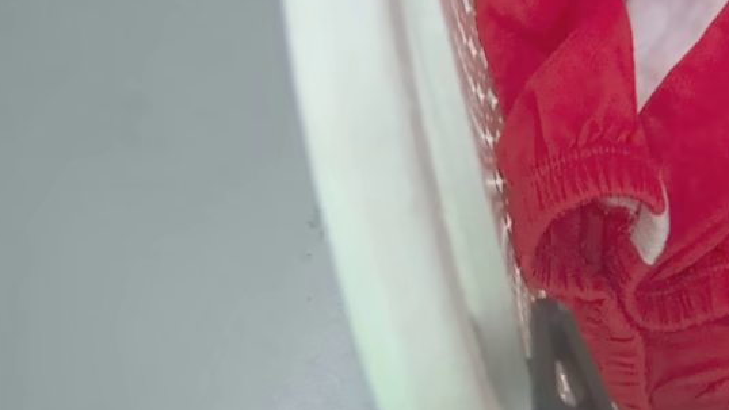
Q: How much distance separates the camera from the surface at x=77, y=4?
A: 48.8 cm from the camera.
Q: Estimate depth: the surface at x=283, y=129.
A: 45.3 cm or so.
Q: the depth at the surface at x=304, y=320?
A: Approximately 44.6 cm.
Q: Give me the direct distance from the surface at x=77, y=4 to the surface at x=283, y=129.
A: Approximately 15.8 cm.
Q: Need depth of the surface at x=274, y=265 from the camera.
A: The camera is 45.2 cm from the surface at x=274, y=265.
